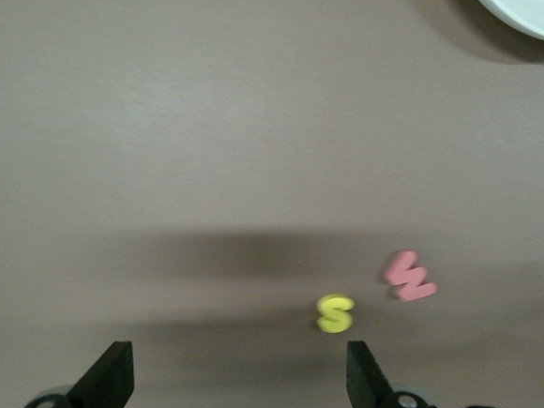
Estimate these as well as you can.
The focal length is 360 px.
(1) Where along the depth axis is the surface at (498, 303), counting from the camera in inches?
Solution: 10 in
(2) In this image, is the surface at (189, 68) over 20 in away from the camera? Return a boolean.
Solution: false
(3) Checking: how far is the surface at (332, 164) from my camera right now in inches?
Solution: 10 in
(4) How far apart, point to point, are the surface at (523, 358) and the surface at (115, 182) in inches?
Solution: 12 in
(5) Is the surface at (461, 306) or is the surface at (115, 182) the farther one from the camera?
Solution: the surface at (461, 306)
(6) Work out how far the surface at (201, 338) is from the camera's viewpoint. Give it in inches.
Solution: 9 in
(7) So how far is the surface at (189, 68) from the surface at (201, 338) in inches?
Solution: 7 in
